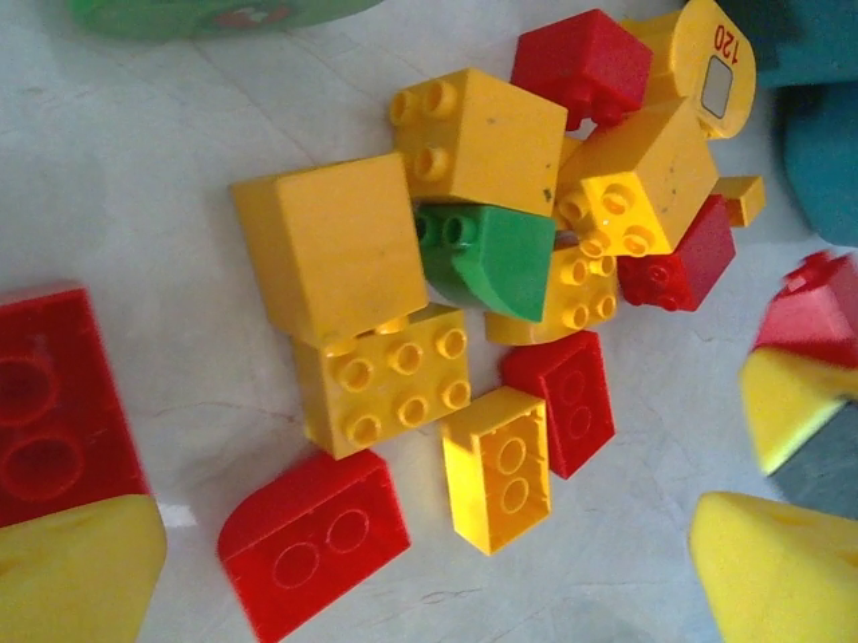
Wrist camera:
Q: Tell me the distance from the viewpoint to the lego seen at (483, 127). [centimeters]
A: 13.4 centimeters
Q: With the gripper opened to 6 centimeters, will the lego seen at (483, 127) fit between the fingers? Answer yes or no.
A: Yes
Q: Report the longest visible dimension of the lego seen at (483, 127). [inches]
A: 1.9 inches
